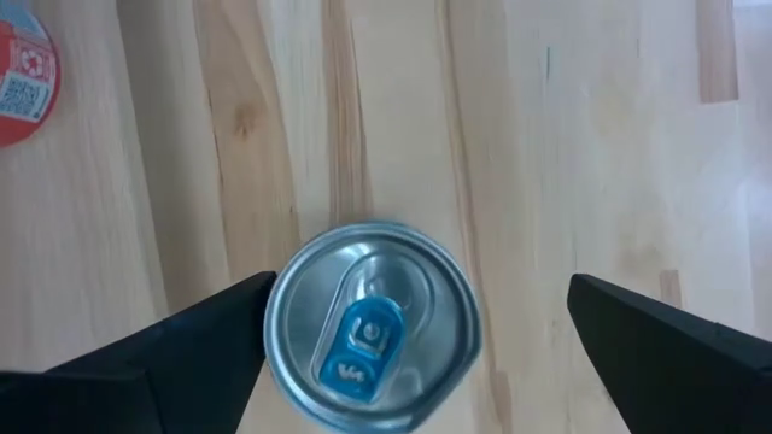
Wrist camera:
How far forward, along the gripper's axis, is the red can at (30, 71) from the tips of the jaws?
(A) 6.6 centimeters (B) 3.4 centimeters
A
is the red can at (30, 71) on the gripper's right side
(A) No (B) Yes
A
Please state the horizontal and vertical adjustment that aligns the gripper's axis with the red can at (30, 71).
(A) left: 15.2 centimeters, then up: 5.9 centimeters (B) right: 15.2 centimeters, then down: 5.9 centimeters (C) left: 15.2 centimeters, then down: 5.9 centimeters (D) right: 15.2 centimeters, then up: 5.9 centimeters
A
